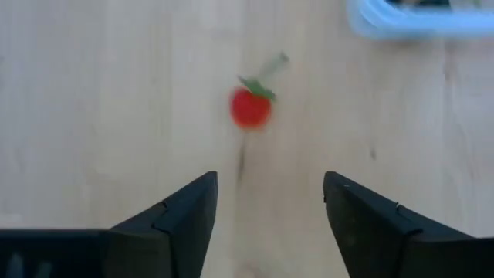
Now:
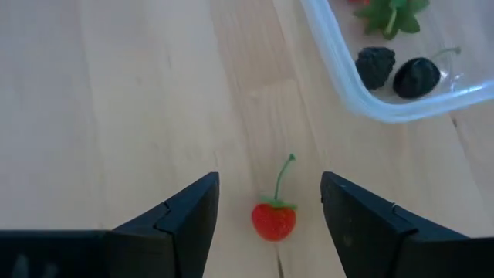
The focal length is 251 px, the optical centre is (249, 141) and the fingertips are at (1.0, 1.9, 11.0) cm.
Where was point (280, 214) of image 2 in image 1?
[258, 103]
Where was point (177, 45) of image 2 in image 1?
out of view
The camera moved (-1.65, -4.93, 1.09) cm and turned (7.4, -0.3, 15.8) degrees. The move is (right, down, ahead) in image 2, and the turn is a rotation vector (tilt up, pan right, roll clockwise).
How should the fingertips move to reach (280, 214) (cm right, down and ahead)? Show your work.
Same point in image 1: (258, 103)
Lens distortion: small
With the camera's turn undone = (258, 103) rotated by (-7.4, 0.3, -15.8) degrees = (253, 134)
Shift in y = 134 - 214 = -80 px
Pixels from centre = 134 - 141 = -7 px
Depth = (focal length * move down - pixels from centre * move ahead) / shift = (251 * (-4.93) - (-7) * 1.09) / (-80) = (-1237.43 - (-7.63)) / (-80) = -1229.8 / (-80) = 15.4 cm
Right of the camera = (x - centre x) * depth / focal length = (280 - 249) * 15.4 / 251 = 1.9 cm
Down from the camera = (y - centre y) * depth / focal length = (214 - 141) * 15.4 / 251 = 4.5 cm
Offset = (right, down, depth) - fingertips = (1.9, 4.5, 15.4) - (1.0, 1.9, 11.0) = (0.9, 2.6, 4.4) cm
Between the fingers? no
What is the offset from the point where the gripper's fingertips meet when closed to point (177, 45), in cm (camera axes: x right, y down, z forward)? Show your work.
Same point in image 1: out of view, so can't triangulate
Estimated depth: about 17.8 cm
Right of the camera = (x - centre x) * depth / focal length = (177 - 249) * 17.8 / 251 = -5.1 cm
Down from the camera = (y - centre y) * depth / focal length = (45 - 141) * 17.8 / 251 = -6.8 cm
Offset = (right, down, depth) - fingertips = (-5.1, -6.8, 17.8) - (1.0, 1.9, 11.0) = (-6.1, -8.7, 6.8) cm
Between the fingers? no
